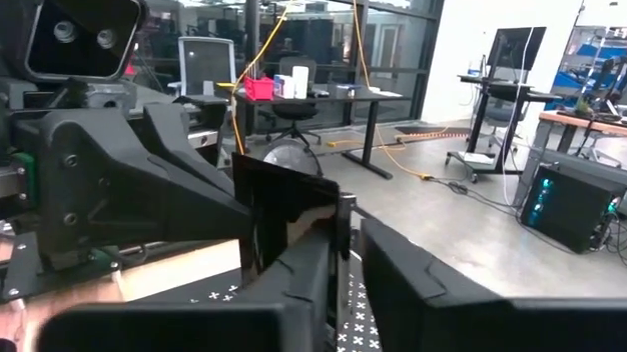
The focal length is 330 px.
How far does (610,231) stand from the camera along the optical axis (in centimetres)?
253.7

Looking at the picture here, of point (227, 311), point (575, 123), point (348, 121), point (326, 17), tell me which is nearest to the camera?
point (227, 311)

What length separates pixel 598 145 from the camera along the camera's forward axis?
111.57 inches

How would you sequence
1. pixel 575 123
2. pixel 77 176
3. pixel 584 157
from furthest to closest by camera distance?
1. pixel 584 157
2. pixel 575 123
3. pixel 77 176

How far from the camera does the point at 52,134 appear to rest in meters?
0.114

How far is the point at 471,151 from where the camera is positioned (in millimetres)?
3803

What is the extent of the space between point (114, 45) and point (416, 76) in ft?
19.007

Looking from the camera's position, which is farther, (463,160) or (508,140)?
(463,160)

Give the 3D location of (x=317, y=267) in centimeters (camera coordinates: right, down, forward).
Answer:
(0.1, 2.0, 7.0)

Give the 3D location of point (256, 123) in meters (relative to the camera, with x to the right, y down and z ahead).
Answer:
(-0.657, -0.616, 3.800)

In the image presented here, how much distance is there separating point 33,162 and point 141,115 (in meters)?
0.048

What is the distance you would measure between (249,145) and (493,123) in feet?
9.037

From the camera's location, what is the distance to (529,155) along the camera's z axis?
110.58 inches

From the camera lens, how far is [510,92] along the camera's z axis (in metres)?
3.104

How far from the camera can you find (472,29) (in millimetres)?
4978

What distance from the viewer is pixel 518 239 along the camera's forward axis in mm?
2380

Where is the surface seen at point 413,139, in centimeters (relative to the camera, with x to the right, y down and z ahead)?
(146.5, -53.9, 473.4)

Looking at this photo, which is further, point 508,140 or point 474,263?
point 508,140

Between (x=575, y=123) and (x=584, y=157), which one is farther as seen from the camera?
(x=584, y=157)

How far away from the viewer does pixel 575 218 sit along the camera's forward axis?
2.291m

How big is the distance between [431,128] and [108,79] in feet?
18.152

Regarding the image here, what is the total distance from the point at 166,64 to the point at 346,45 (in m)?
2.137

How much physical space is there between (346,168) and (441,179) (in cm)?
100.4
